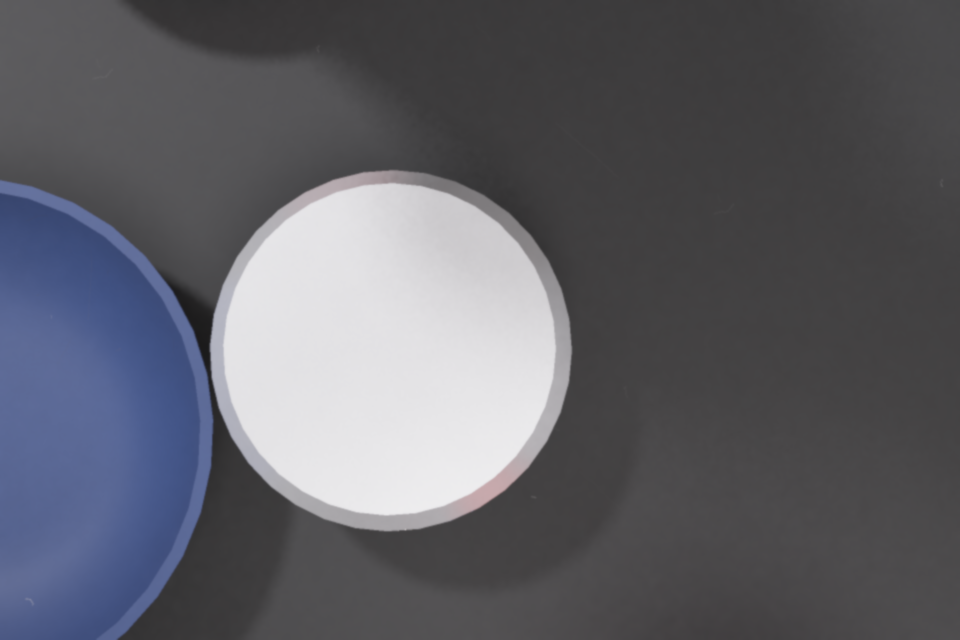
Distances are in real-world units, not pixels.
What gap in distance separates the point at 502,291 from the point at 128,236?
0.106 m

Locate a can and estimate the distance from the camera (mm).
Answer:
(391, 350), 266 mm

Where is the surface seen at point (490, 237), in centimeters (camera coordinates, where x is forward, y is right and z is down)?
(26.8, 0.2, -1.9)

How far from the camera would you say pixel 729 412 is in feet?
0.981

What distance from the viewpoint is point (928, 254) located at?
0.992ft

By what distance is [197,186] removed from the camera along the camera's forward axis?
30.5cm

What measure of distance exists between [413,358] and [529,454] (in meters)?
0.035

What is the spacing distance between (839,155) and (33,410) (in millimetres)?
221

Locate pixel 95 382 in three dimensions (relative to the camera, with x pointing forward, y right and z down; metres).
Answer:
(0.296, -0.099, 0.016)

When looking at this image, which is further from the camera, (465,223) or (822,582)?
(822,582)

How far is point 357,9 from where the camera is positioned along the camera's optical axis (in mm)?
309

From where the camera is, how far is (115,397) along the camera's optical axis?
296 millimetres

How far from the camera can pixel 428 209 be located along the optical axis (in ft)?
0.881

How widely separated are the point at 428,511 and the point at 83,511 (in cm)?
9.5

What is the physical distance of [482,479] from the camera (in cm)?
26.3

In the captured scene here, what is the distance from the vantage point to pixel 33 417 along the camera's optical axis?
295 mm

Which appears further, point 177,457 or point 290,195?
point 290,195
